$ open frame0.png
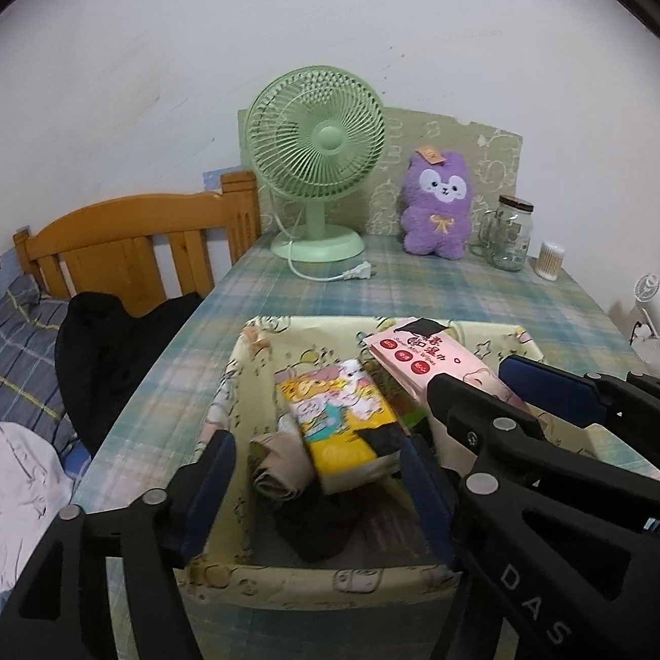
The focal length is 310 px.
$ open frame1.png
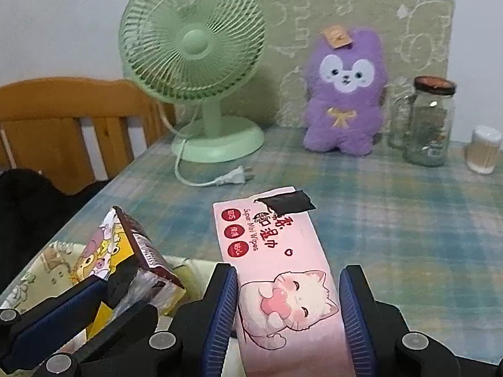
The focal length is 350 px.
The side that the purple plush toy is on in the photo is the right.
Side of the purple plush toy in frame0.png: right.
